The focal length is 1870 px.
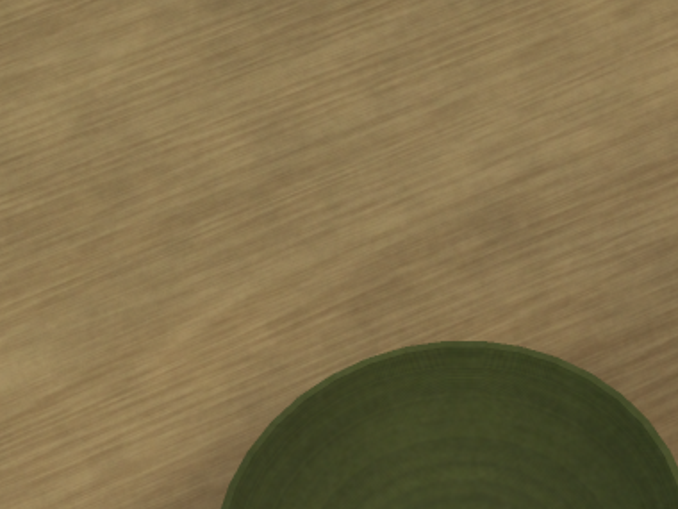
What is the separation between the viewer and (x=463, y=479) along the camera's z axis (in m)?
0.76

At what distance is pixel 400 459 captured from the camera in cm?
75.8

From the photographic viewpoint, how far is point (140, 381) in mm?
811

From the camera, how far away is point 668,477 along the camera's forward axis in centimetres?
70.4

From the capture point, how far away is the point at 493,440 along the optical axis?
756mm

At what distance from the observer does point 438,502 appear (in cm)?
75.1

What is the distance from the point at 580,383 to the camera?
0.73 meters

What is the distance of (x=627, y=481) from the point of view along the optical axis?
2.377ft
